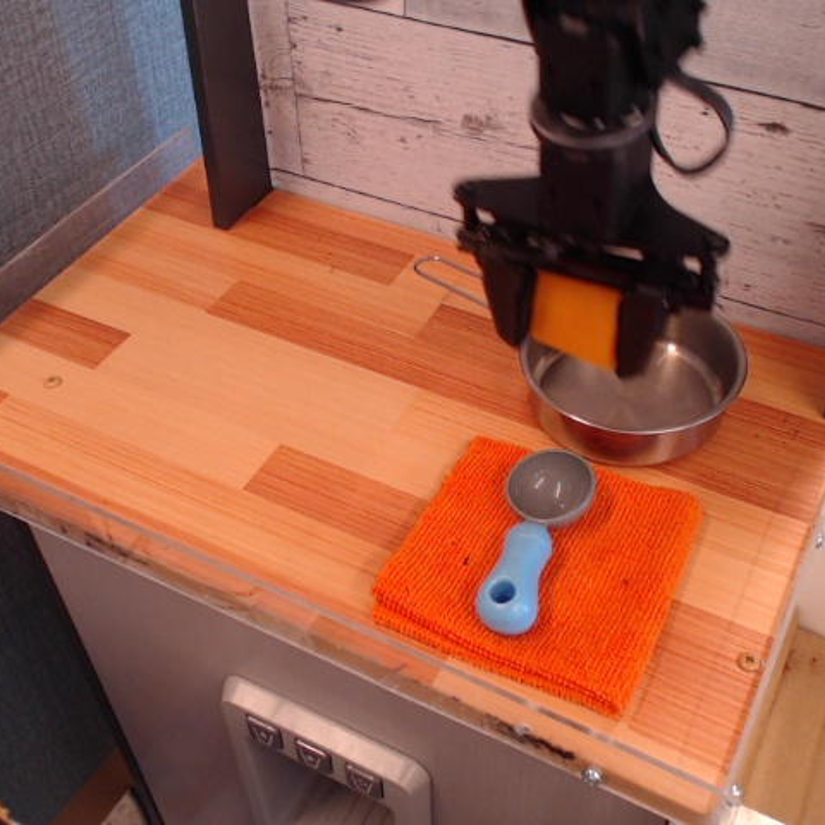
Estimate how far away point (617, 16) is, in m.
0.313
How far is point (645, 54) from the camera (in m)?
0.310
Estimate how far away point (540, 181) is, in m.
0.362
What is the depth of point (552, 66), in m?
0.328
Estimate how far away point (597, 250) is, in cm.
39.1
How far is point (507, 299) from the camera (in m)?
0.407
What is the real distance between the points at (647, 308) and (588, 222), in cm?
3.9
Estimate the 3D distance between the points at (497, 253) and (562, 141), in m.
0.066
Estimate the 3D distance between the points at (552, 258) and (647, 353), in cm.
5.1
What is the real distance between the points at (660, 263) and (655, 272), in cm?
0.4
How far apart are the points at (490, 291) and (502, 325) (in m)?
0.019
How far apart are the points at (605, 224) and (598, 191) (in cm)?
1.4
